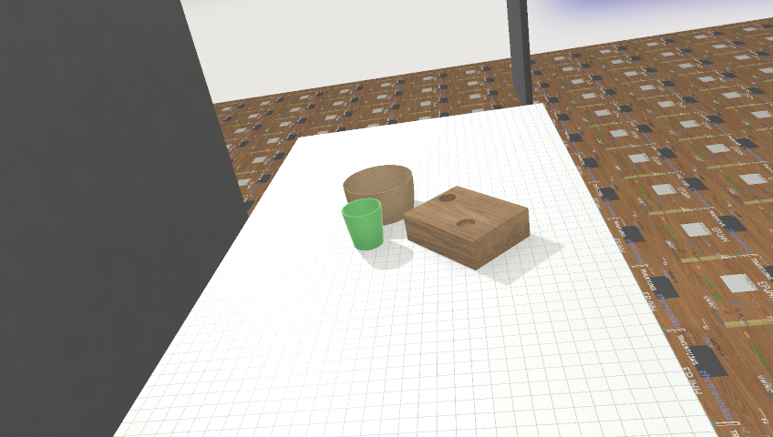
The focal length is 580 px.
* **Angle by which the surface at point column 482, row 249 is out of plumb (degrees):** 0 degrees
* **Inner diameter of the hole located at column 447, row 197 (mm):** 30 mm
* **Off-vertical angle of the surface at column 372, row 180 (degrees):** 5 degrees
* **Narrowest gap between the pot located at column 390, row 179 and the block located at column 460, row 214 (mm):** 60 mm
